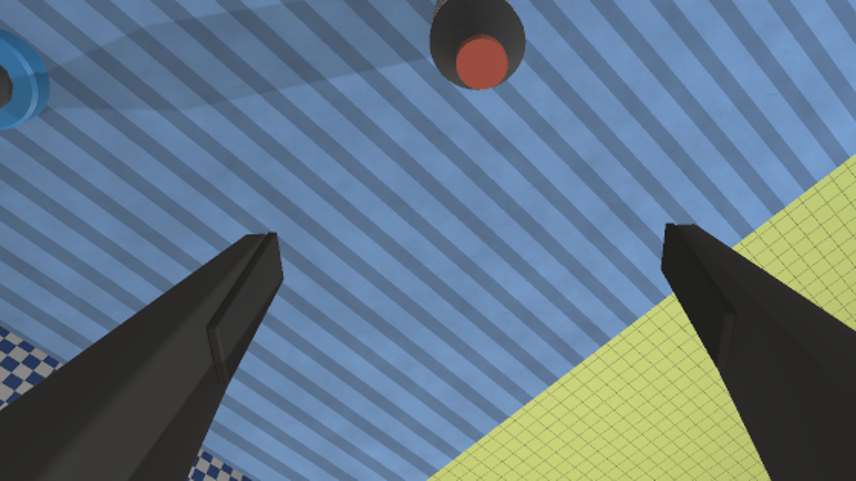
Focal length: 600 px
The lateral shift required before the jaws line up with the point at x=299, y=16 is 15.1 cm to the left.
Moving straight along its axis, the tool tip reaches the level of the bottle after 23.6 cm.
Along the gripper's pointing direction, the point at x=368, y=78 lies ahead of the fingertips by 41.0 cm.
The gripper's remaining advance to be level with the point at x=299, y=16 is 40.7 cm.
From the hand camera's perspective, the bottle is offset from the gripper centerline by 2.7 cm up.
